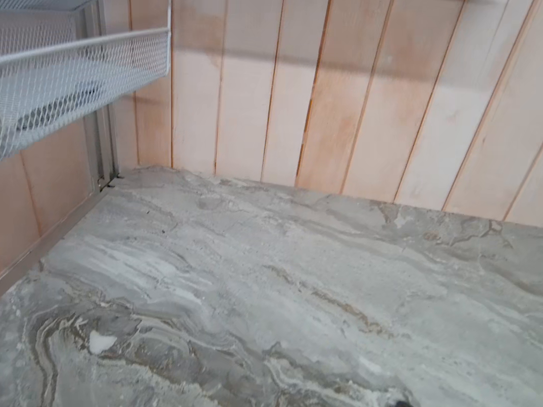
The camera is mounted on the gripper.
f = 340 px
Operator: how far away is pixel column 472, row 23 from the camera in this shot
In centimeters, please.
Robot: 42.0
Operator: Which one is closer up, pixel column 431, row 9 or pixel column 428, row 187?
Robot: pixel column 431, row 9
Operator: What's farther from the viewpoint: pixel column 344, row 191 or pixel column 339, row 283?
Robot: pixel column 344, row 191
